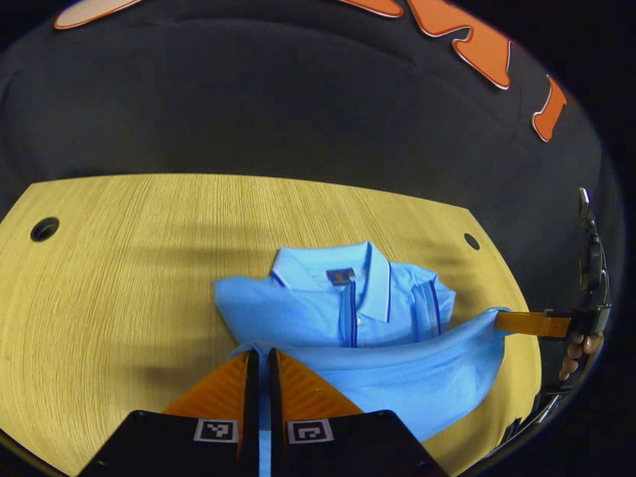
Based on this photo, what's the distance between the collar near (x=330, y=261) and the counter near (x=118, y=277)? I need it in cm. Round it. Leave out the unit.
27
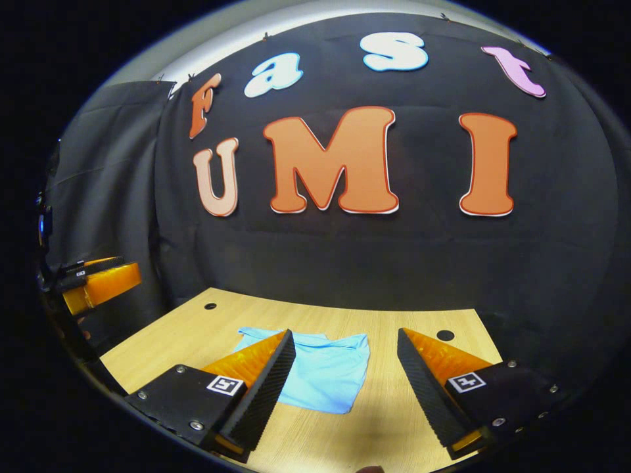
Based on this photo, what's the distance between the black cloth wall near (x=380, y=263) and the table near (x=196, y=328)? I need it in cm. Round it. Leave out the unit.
62
